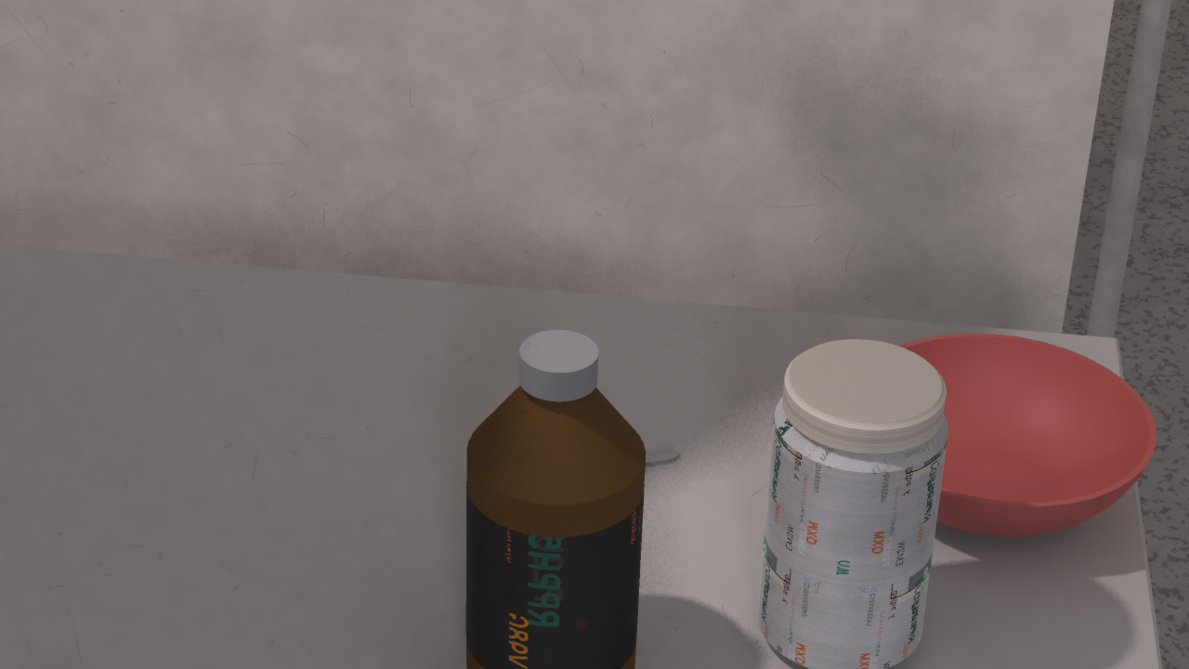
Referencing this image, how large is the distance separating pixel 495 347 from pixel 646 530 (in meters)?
0.164

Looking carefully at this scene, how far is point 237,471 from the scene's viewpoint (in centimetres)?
110.4

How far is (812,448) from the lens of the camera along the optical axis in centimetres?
94.2

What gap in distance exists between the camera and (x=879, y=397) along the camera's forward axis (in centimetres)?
94.2

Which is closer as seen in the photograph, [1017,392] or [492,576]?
[492,576]

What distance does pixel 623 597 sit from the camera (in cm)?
95.4

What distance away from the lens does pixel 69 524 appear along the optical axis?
1.067 m

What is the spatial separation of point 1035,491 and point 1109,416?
0.168 feet

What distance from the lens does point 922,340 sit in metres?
1.138

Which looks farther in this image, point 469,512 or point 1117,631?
point 1117,631

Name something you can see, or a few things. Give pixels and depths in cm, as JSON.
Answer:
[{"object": "jar", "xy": [852, 505], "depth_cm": 94.3}]

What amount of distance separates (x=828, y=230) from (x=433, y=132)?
25.9 centimetres

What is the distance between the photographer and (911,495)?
94.6 cm

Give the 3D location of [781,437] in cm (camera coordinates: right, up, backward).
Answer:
(7.4, -4.0, -95.3)

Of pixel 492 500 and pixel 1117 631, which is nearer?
pixel 492 500

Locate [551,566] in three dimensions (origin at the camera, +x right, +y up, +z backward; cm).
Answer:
(-1.7, -8.9, -92.7)

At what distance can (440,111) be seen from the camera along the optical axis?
1.531m

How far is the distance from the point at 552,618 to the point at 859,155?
64.2cm
